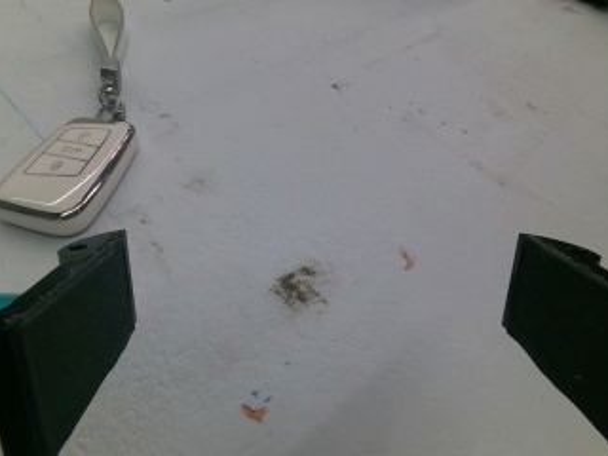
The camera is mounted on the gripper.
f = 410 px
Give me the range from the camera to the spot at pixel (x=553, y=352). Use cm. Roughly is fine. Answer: Estimated at 8cm.
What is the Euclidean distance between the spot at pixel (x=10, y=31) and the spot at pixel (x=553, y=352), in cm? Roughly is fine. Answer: About 33cm, straight-line.
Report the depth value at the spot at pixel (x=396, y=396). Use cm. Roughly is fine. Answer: About 16cm.
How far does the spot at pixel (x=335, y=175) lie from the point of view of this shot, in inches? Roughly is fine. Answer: Roughly 9in from the viewpoint.
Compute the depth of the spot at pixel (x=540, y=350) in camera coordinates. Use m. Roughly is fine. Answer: Looks like 0.09m.
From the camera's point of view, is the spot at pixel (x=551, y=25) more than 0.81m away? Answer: No
